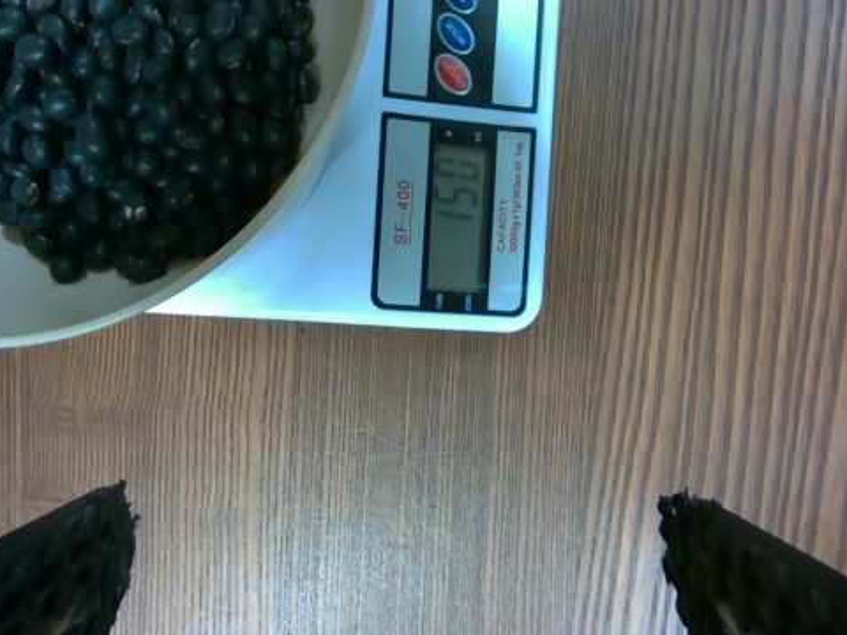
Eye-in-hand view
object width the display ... 19 millimetres
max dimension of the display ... 51 millimetres
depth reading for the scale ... 199 millimetres
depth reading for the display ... 202 millimetres
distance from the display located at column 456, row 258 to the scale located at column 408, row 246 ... 17 millimetres
